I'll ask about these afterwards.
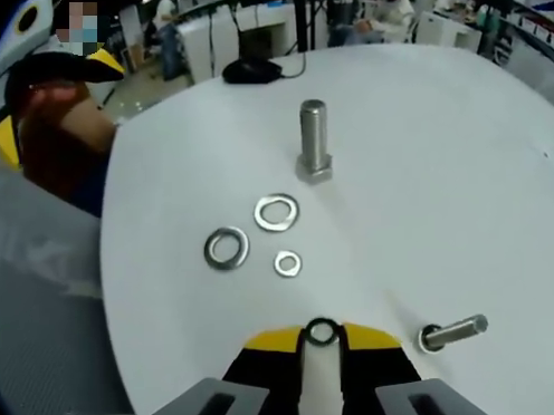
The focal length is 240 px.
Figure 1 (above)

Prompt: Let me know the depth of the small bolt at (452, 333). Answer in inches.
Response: 3.1 in

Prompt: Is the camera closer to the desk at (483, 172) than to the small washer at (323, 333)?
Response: no

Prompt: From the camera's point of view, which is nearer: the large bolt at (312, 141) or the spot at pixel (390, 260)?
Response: the spot at pixel (390, 260)

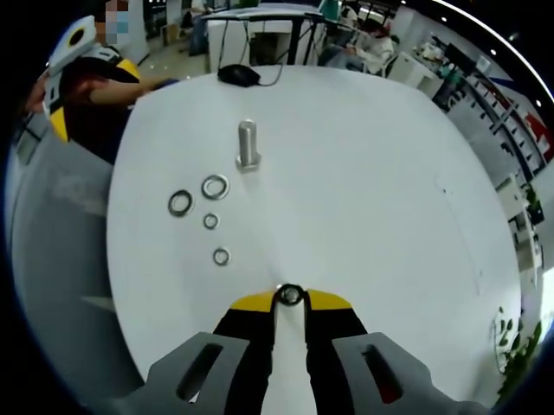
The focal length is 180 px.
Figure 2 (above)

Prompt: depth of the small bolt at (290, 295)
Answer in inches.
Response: 4.9 in

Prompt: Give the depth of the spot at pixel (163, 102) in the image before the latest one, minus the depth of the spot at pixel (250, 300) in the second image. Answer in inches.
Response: 11.9 in

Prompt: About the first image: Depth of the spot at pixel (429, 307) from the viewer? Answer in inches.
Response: 4.8 in

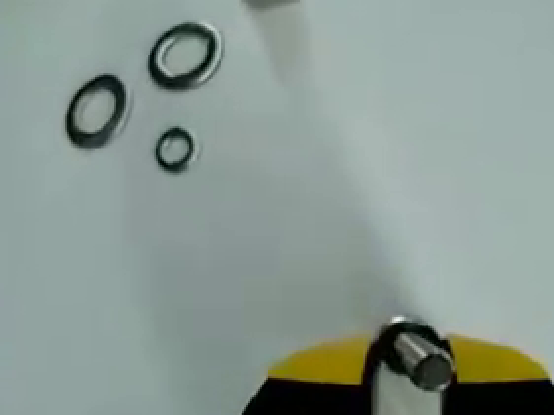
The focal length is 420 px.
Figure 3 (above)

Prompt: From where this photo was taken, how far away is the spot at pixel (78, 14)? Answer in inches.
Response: 7.8 in

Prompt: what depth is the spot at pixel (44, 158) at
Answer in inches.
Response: 7.0 in

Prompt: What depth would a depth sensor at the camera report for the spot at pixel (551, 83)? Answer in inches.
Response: 5.8 in

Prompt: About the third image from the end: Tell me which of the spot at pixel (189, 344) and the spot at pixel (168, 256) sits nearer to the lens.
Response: the spot at pixel (189, 344)

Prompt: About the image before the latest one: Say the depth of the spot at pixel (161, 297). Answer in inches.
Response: 6.0 in

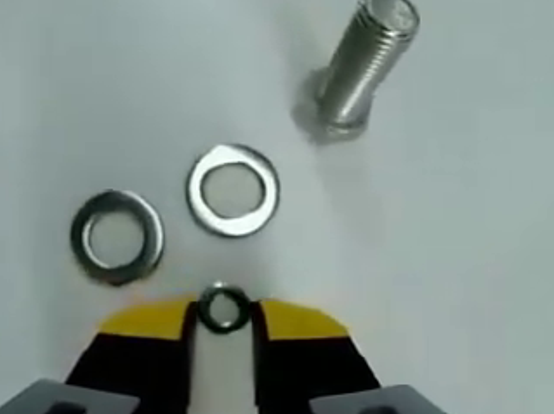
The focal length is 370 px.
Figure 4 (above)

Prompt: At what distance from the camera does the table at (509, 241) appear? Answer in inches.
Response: 6.2 in

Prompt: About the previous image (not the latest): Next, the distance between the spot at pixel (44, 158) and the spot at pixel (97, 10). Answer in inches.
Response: 3.3 in

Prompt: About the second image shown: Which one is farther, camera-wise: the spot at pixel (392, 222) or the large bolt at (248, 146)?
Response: the spot at pixel (392, 222)

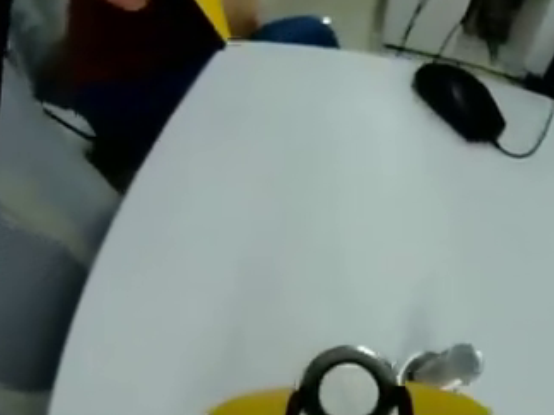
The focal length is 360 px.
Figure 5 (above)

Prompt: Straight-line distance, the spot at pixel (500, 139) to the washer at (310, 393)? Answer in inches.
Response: 11.9 in

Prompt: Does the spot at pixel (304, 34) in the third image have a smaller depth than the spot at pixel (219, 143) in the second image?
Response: yes

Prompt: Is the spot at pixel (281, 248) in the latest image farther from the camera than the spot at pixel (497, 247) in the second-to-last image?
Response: yes

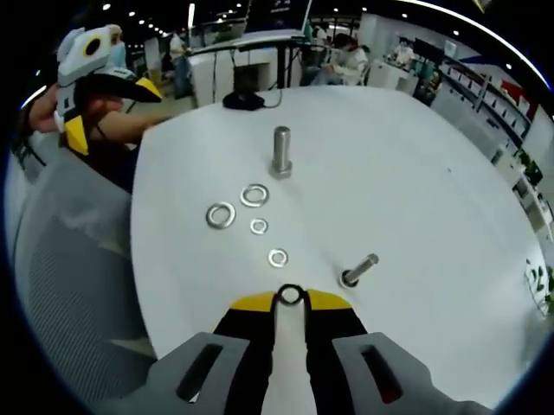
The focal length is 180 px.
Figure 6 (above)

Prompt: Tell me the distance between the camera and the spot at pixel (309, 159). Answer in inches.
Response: 10.6 in

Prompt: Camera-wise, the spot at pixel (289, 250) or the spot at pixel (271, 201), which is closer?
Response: the spot at pixel (289, 250)

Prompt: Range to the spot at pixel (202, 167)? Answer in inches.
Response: 10.2 in

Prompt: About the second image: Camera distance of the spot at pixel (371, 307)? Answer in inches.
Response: 6.9 in

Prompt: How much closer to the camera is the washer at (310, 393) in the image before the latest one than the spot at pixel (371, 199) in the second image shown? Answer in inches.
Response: 4.6 in

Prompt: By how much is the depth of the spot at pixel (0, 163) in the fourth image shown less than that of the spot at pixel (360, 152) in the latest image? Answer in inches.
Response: 6.5 in

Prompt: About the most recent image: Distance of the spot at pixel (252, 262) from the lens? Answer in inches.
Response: 7.0 in

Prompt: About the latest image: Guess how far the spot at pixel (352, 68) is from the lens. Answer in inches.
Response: 56.9 in

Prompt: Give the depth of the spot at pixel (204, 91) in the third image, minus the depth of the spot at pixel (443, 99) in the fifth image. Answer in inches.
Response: -5.3 in

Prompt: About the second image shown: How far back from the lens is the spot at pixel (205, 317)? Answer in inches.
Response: 6.0 in

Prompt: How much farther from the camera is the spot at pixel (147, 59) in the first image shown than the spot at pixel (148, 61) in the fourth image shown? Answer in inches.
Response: 123.4 in

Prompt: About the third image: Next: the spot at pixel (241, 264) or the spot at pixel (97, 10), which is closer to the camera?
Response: the spot at pixel (241, 264)

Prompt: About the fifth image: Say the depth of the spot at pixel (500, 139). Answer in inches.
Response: 11.8 in

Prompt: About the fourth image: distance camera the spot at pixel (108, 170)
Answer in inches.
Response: 5.3 in

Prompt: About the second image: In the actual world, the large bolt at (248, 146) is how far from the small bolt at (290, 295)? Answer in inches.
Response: 6.3 in

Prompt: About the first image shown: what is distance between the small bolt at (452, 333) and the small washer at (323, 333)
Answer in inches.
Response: 3.0 in

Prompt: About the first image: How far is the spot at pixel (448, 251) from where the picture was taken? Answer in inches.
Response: 5.6 in

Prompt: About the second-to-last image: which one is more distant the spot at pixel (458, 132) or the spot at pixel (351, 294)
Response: the spot at pixel (458, 132)

